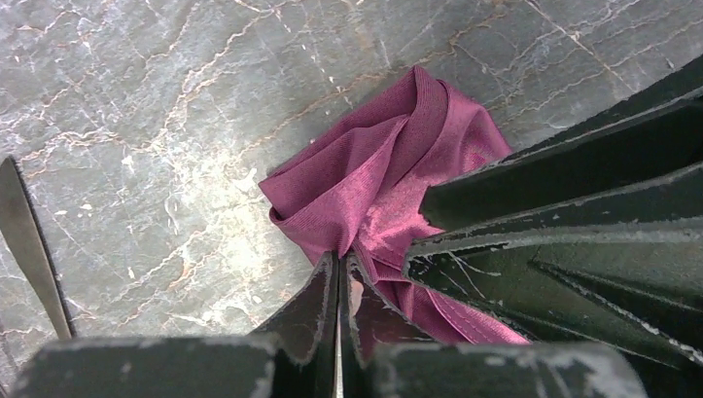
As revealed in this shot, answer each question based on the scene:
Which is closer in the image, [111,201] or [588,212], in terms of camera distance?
[588,212]

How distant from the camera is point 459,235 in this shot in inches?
4.13

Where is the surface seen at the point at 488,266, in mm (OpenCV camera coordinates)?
(33, 16, 103)

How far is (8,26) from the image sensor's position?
148mm

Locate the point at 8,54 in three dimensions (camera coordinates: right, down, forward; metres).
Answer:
(-0.125, -0.052, 0.150)

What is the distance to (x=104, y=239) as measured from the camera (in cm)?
16.9

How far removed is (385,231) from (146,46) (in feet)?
0.361

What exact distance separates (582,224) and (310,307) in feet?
0.193

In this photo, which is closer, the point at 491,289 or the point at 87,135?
the point at 491,289

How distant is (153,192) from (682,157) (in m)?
0.170

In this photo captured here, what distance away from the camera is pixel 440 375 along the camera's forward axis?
0.032m

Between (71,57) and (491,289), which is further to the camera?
(71,57)

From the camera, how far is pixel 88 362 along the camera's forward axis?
0.105 ft

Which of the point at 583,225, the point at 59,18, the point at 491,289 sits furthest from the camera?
the point at 59,18

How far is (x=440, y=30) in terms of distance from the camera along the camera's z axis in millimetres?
158

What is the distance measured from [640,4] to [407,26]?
88mm

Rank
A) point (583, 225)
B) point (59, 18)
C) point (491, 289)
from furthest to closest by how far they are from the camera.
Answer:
1. point (59, 18)
2. point (491, 289)
3. point (583, 225)

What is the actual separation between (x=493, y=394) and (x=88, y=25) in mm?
176

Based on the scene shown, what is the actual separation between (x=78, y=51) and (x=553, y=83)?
17.9 cm

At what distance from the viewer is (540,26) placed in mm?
159

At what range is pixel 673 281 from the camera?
7.8 centimetres

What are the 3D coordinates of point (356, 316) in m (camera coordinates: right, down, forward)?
(0.001, 0.025, 0.088)

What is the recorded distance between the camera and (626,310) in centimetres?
8.5
